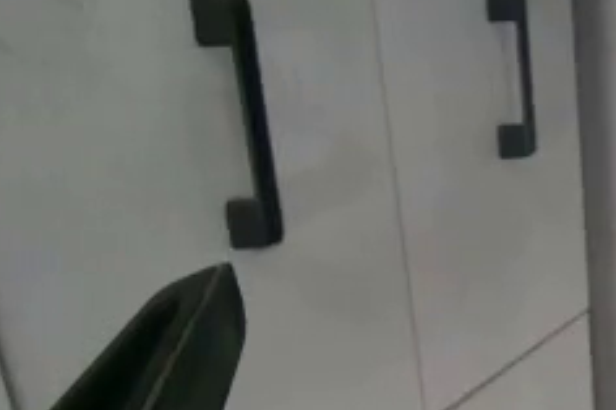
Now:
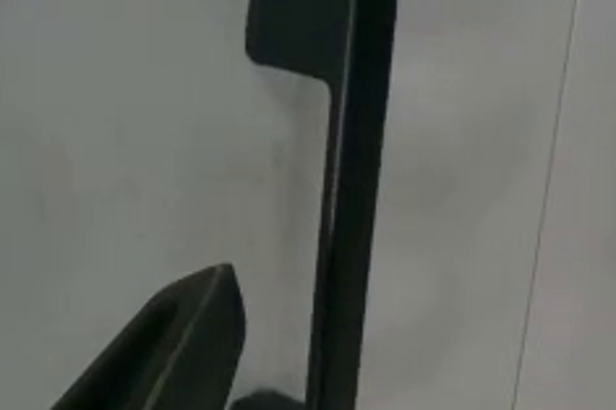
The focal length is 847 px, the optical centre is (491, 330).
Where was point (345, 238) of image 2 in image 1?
[259, 115]
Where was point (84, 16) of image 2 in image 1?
[135, 40]
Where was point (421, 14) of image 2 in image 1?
[281, 16]
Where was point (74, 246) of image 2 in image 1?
[148, 131]
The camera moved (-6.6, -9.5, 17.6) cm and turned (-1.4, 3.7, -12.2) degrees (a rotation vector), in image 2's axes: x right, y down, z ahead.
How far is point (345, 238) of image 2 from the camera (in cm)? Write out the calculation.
In image 1: (259, 115)
Lens distortion: small
Without the rotation = (259, 115) rotated by (1.4, -3.7, 12.2) degrees = (252, 37)
Shift in y = 37 - 238 = -201 px
Pixels from centre = 37 - 330 = -293 px
Depth = (focal length * move down - pixels from centre * move ahead) / shift = (847 * (-9.5) - (-293) * 17.6) / (-201) = (-8046.5 - (-5156.8)) / (-201) = -2889.7 / (-201) = 14.4 cm
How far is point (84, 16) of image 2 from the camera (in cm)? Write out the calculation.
In image 1: (135, 40)
Lens distortion: small
Without the rotation = (135, 40) rotated by (1.4, -3.7, 12.2) degrees = (140, -69)
Shift in y = -69 - 16 = -85 px
Pixels from centre = -69 - 330 = -399 px
Depth = (focal length * move down - pixels from centre * move ahead) / shift = (847 * (-9.5) - (-399) * 17.6) / (-85) = (-8046.5 - (-7022.4)) / (-85) = -1024.1 / (-85) = 12.0 cm
